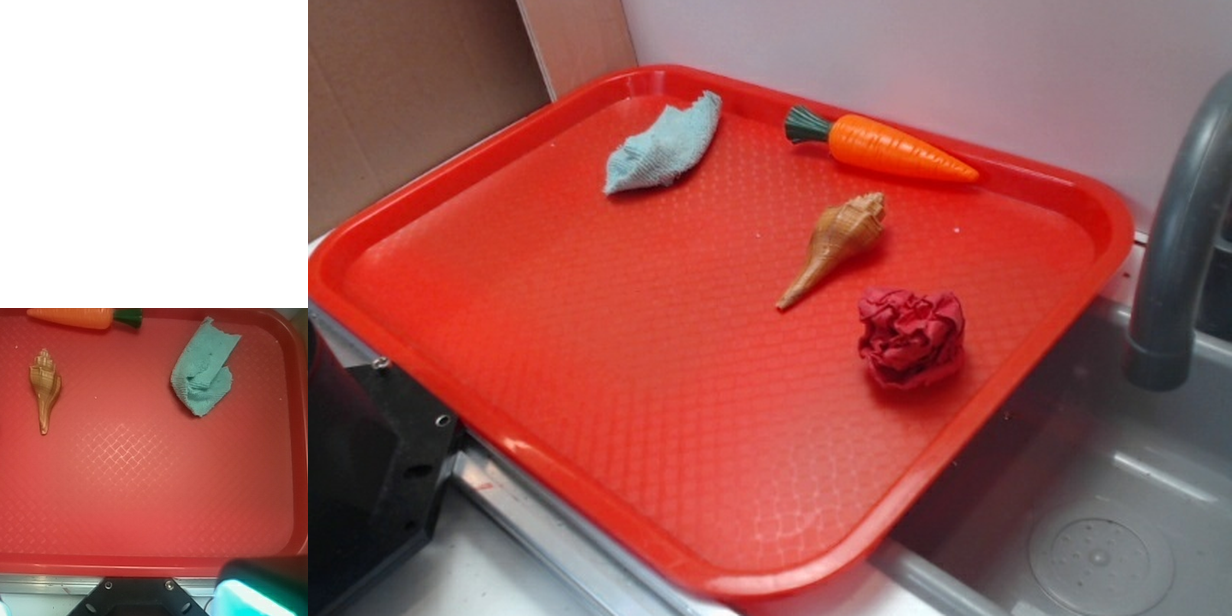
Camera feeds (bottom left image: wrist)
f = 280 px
Estimate the distance between the camera and the orange toy carrot seen at (78, 314). Report lengths in mm. 288 mm
The light blue rag seen at (202, 367): how wide, in mm? 62 mm
